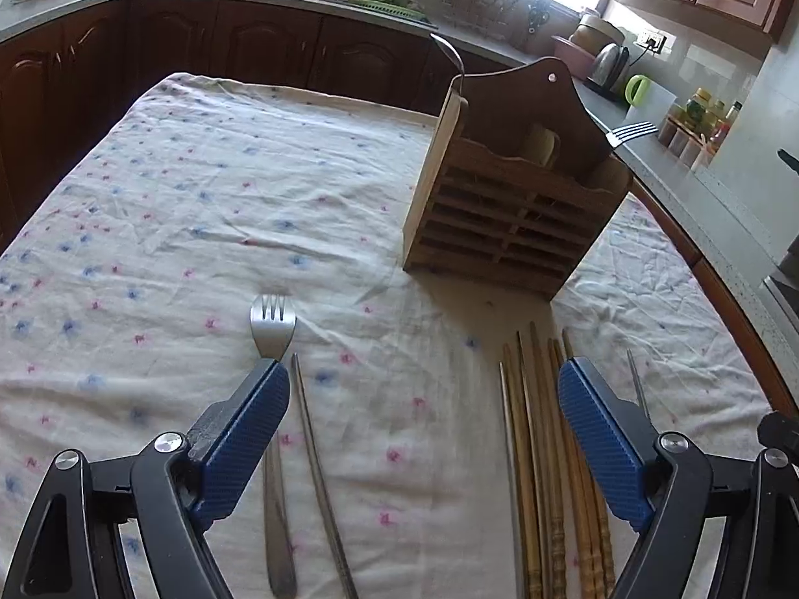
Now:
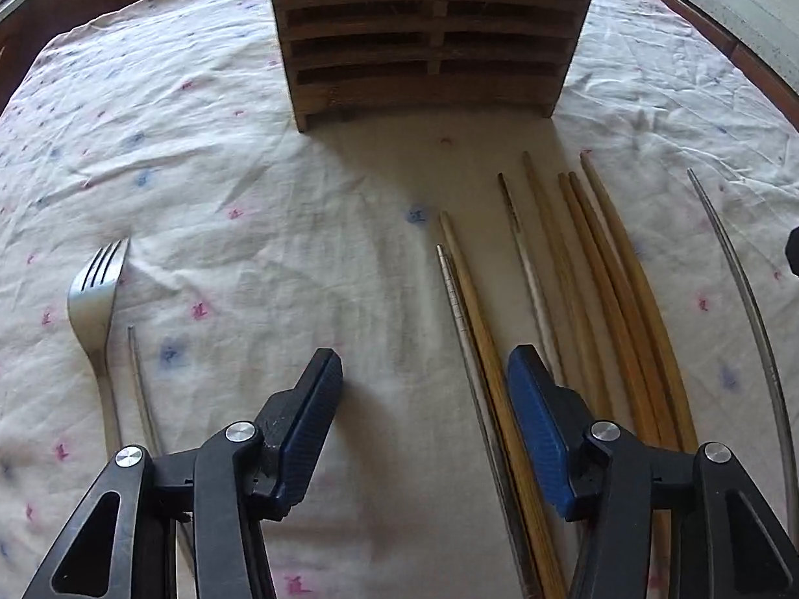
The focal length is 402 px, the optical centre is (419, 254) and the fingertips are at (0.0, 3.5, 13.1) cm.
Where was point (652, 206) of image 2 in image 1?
[599, 367]
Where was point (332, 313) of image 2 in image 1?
[423, 381]
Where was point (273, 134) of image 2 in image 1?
[388, 266]
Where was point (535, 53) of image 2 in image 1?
[554, 264]
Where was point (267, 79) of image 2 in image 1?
[380, 221]
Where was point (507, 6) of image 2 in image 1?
[549, 236]
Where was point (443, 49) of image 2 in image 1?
[505, 251]
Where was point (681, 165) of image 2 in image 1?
[623, 346]
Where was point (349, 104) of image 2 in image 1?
[441, 264]
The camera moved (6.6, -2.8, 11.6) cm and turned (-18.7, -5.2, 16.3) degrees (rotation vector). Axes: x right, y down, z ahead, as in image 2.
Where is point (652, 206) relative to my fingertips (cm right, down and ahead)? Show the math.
Match in image 1: (599, 367)
Lens distortion: too large to triangulate
Depth ≈ 17.4 cm
Right of the camera ≈ 11.5 cm
Down from the camera ≈ -2.4 cm
Offset = (right, down, depth) - fingertips = (11.5, -2.4, 17.4) - (0.0, 3.5, 13.1) = (11.5, -5.9, 4.3) cm
Between the fingers? no
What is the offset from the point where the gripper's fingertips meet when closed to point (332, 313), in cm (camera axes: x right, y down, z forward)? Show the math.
Match in image 1: (423, 381)
Lens distortion: small
Without the rotation = (423, 381) rotated by (18.7, 5.2, -16.3) degrees = (474, 237)
Shift in x = 474 - 332 = 142 px
Pixels from centre = 474 - 419 = 55 px
Depth = (focal length · move right - pixels from centre · move ahead) / shift = (402 · 6.6 - 55 · 11.6) / 142 = (2653.2 - 638) / 142 = 2015.2 / 142 = 14.2 cm
Right of the camera = (x - centre x) · depth / focal length = (332 - 419) · 14.2 / 402 = -3.1 cm
Down from the camera = (y - centre y) · depth / focal length = (313 - 254) · 14.2 / 402 = 2.1 cm
Offset = (right, down, depth) - fingertips = (-3.1, 2.1, 14.2) - (0.0, 3.5, 13.1) = (-3.1, -1.4, 1.1) cm
Between the fingers? maybe
